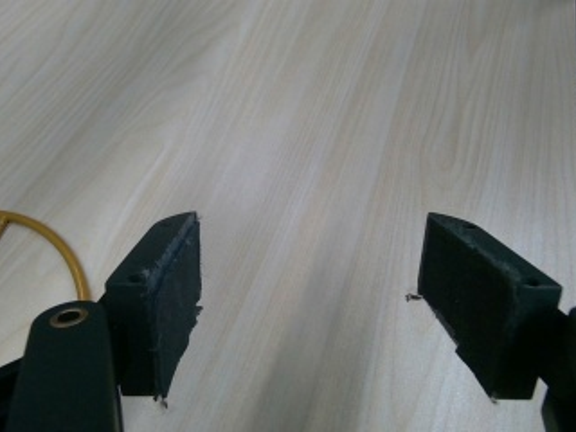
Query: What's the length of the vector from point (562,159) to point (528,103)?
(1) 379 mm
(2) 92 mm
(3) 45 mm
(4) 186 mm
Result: 3
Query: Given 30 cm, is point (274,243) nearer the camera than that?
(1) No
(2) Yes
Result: 2
